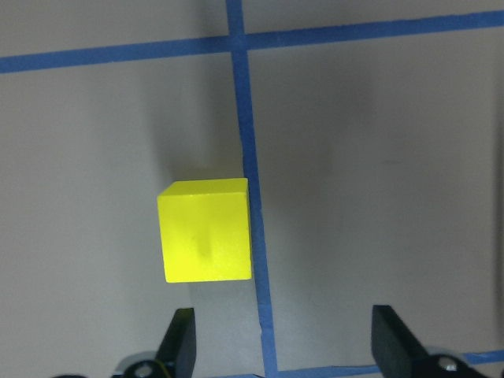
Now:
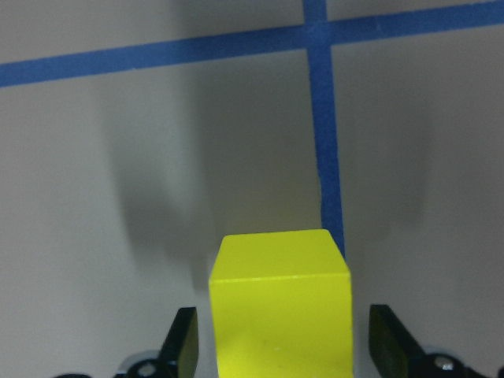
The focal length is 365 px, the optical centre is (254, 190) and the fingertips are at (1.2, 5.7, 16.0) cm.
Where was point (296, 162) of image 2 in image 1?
[225, 130]
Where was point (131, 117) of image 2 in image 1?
[110, 95]
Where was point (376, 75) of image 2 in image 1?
[278, 71]
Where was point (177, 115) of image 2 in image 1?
[142, 94]
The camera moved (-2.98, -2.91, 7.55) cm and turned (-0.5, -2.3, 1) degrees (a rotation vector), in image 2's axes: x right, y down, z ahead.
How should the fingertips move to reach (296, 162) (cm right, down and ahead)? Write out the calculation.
Same point in image 1: (225, 130)
Lens distortion: small
Without the rotation = (225, 130) rotated by (0.5, 2.3, -1) degrees = (239, 127)
Disparity in x = 239 - 296 = -57 px
Pixels from centre = 239 - 254 = -15 px
Depth = (focal length · move right - pixels from centre · move ahead) / disparity = (365 · (-2.98) - (-15) · 7.55) / (-57) = (-1087.7 - (-113.25)) / (-57) = -974.45 / (-57) = 17.1 cm
Right of the camera = (x - centre x) · depth / focal length = (296 - 254) · 17.1 / 365 = 2.0 cm
Down from the camera = (y - centre y) · depth / focal length = (162 - 190) · 17.1 / 365 = -1.3 cm
From the fingertips = (right, down, depth) - fingertips = (2.0, -1.3, 17.1) - (1.2, 5.7, 16.0) = (0.8, -7.0, 1.1) cm
Between the fingers? no
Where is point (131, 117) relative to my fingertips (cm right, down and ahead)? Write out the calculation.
Same point in image 1: (110, 95)
Lens distortion: small
Without the rotation = (110, 95) rotated by (0.5, 2.3, -1) degrees = (125, 95)
Disparity in y = 95 - 117 = -22 px
Pixels from centre = 95 - 190 = -95 px
Depth = (focal length · move down - pixels from centre · move ahead) / disparity = (365 · (-2.91) - (-95) · 7.55) / (-22) = (-1062.15 - (-717.25)) / (-22) = -344.9 / (-22) = 15.7 cm
Right of the camera = (x - centre x) · depth / focal length = (131 - 254) · 15.7 / 365 = -5.3 cm
Down from the camera = (y - centre y) · depth / focal length = (117 - 190) · 15.7 / 365 = -3.1 cm
From the fingertips = (right, down, depth) - fingertips = (-5.3, -3.1, 15.7) - (1.2, 5.7, 16.0) = (-6.5, -8.8, -0.3) cm
Between the fingers? no
